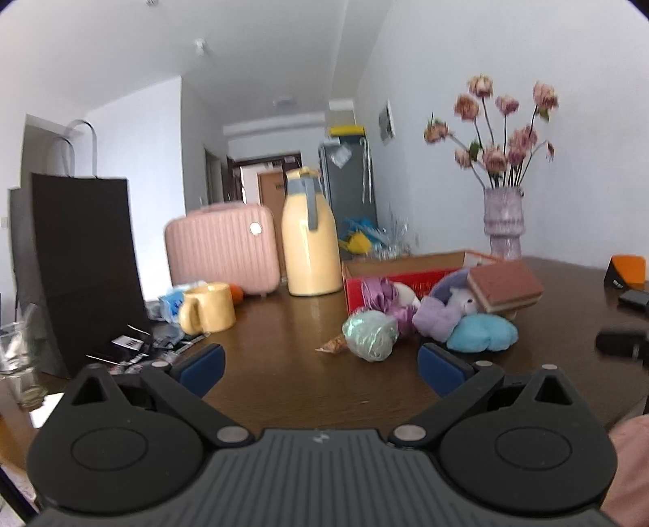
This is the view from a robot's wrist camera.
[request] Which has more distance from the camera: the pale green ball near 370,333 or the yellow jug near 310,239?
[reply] The yellow jug
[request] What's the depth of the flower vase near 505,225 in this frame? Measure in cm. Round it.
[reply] 78 cm
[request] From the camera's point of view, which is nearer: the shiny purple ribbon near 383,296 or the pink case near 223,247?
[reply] The shiny purple ribbon
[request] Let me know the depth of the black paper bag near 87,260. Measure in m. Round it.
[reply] 0.41 m
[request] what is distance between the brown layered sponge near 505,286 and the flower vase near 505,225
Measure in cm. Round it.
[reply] 53 cm
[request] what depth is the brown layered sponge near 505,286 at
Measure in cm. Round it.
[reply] 36 cm
